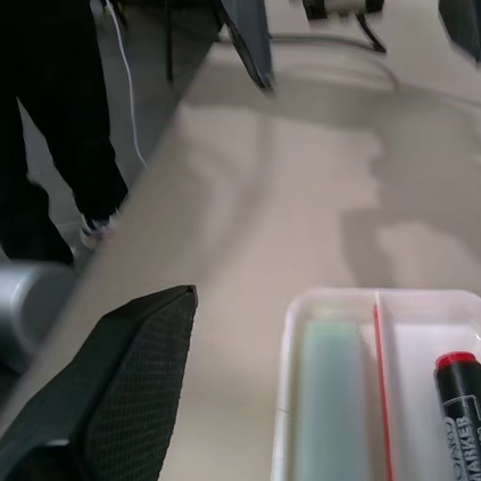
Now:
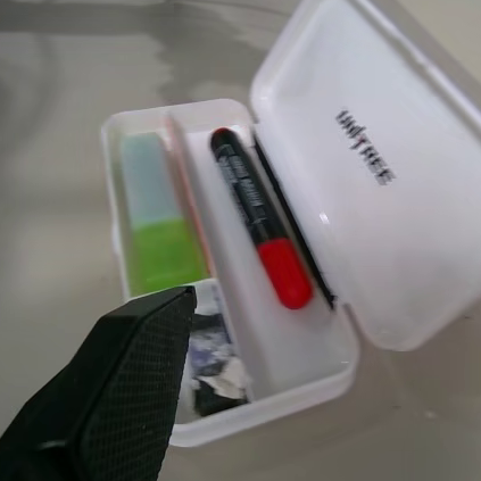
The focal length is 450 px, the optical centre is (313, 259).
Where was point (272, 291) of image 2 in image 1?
out of view
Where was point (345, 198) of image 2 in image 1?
out of view
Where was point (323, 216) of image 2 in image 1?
out of view
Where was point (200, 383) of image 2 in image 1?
out of view
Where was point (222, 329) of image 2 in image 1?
out of view
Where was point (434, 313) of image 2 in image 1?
out of view
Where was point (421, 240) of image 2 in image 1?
out of view
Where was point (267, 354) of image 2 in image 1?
out of view
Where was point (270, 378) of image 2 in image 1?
out of view
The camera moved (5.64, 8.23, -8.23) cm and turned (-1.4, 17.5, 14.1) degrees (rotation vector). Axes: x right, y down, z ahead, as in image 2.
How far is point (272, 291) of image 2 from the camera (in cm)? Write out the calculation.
Same point in image 1: out of view, so can't triangulate
Estimated depth ≈ 21.9 cm
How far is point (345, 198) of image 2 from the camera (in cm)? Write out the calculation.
Same point in image 1: out of view, so can't triangulate
Estimated depth ≈ 21.6 cm
